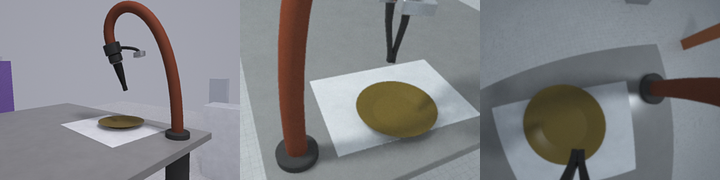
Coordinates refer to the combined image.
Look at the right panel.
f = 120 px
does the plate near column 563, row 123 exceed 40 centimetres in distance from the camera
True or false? False
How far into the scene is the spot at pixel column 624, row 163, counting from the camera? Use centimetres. Looks like 31.5 centimetres.
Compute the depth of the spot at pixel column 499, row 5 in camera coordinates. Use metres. 1.035 metres.
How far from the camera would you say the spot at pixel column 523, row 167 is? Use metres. 0.255 metres, roughly.
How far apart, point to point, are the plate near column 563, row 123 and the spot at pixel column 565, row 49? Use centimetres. Roughly 110.5 centimetres.
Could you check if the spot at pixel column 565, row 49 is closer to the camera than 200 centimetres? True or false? True
